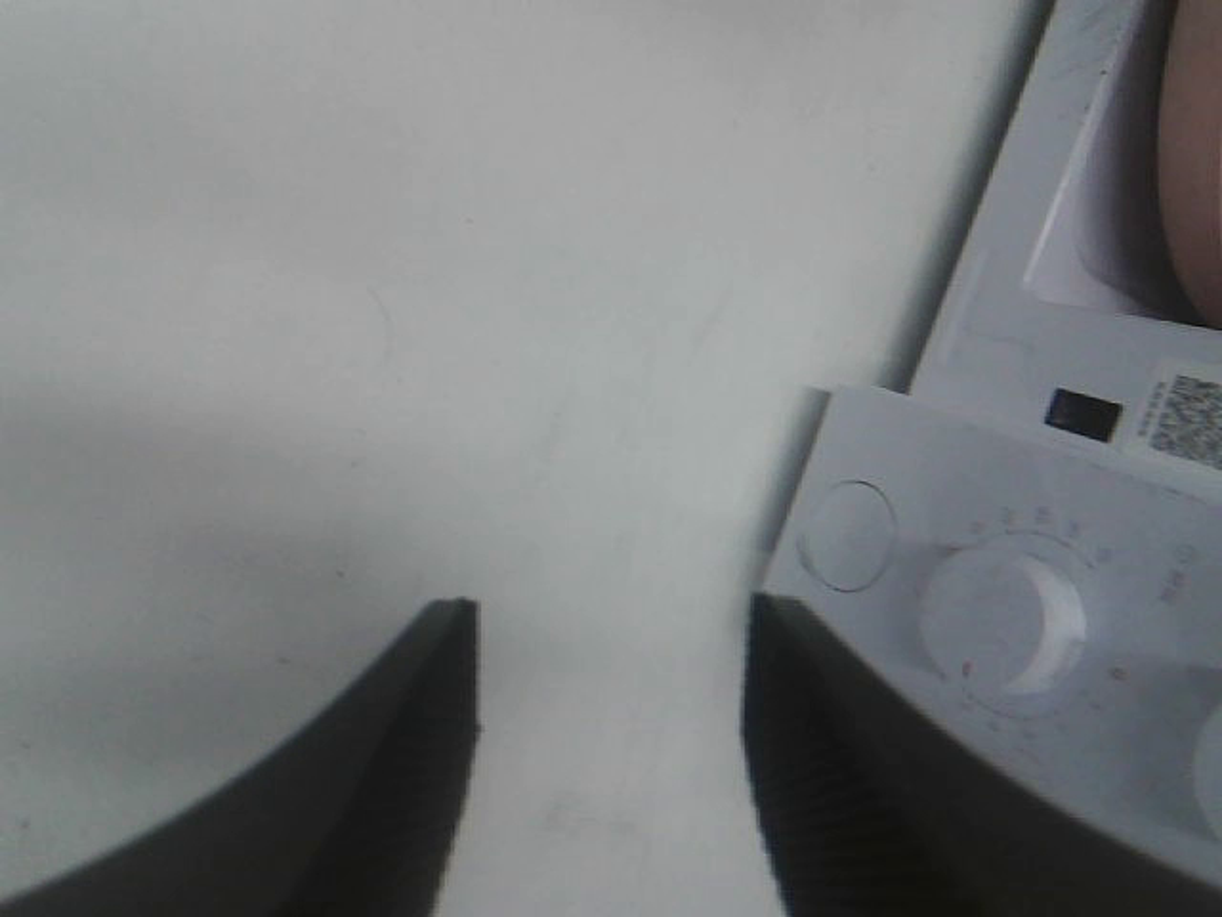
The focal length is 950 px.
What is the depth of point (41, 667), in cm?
24.0
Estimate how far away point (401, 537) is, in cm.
28.0
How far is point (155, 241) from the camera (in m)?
0.228
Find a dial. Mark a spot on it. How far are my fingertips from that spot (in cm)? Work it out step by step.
Where the fingertips would meet: at (613, 670), depth ≈ 12.0 cm
Dial: at (1005, 619), depth ≈ 24.2 cm
Forward = object depth - fingertip depth = 24.2 - 12.0 = 12.2 cm
Right of the fingertips ≈ 9.9 cm
Down from the fingertips ≈ 1.8 cm
Straight-line distance = sqrt(forward^2 + right^2 + down^2) = sqrt(12.2^2 + 9.9^2 + 1.8^2) = 15.8 cm
